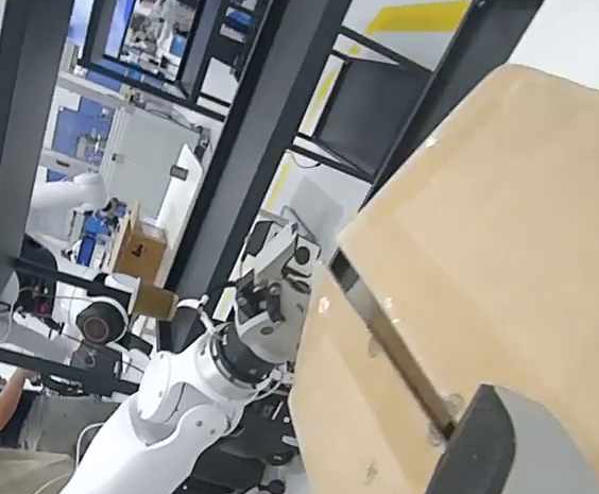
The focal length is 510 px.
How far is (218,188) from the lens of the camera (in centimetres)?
85.6

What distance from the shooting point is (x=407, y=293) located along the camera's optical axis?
27.8 cm

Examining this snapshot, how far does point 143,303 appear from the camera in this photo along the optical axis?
844mm

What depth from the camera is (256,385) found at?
470mm

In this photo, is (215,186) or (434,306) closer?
(434,306)

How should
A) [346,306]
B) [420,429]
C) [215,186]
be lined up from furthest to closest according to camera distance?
[215,186], [346,306], [420,429]

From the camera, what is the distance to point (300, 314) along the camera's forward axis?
1.405 feet

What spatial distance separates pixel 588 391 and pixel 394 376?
105 millimetres

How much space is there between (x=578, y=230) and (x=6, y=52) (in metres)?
0.584

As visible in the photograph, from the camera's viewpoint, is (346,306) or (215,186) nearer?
(346,306)

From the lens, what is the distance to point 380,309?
297 mm

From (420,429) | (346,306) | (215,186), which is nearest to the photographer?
(420,429)

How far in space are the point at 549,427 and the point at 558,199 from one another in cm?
15.7

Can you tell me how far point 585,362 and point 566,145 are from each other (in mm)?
97

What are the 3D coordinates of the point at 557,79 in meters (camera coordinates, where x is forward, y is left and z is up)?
(0.260, -0.113, 0.073)

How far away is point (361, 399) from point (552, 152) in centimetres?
15.0

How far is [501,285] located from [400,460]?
0.300 ft

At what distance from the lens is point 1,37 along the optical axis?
555mm

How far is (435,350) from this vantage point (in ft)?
0.799

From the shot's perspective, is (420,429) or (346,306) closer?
(420,429)

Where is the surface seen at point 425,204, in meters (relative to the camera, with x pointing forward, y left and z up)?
(0.300, -0.066, 0.021)

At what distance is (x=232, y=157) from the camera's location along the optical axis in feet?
2.707

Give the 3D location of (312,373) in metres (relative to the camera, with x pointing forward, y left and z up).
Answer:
(0.346, -0.008, -0.087)
